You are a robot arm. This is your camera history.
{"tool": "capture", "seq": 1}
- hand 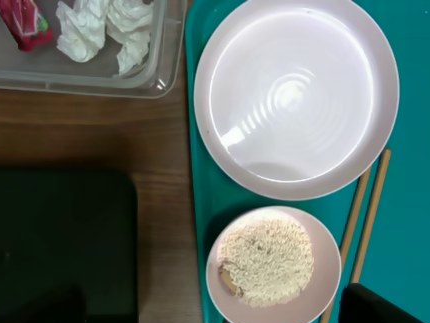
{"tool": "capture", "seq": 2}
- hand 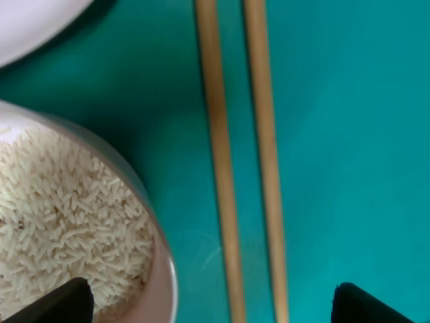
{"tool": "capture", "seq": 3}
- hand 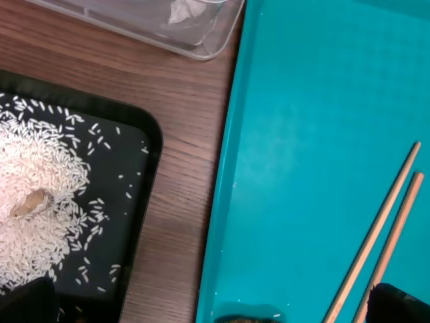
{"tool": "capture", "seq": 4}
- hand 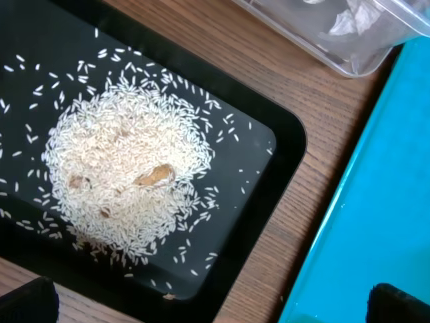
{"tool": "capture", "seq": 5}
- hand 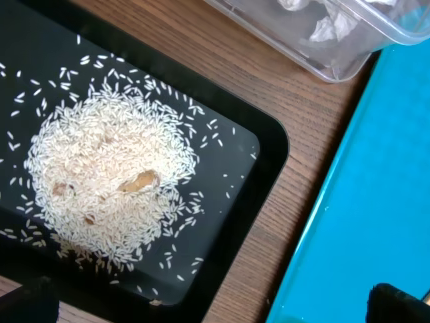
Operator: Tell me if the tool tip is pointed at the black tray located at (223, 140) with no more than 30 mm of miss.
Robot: yep
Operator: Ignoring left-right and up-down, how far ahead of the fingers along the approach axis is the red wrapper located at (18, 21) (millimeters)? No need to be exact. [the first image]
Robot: about 208 mm
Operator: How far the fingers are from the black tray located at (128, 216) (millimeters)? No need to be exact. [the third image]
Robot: about 187 mm
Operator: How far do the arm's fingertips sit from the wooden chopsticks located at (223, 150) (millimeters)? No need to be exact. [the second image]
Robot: about 58 mm
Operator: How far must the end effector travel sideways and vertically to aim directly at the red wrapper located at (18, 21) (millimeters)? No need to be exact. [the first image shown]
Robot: 152 mm left, 74 mm up
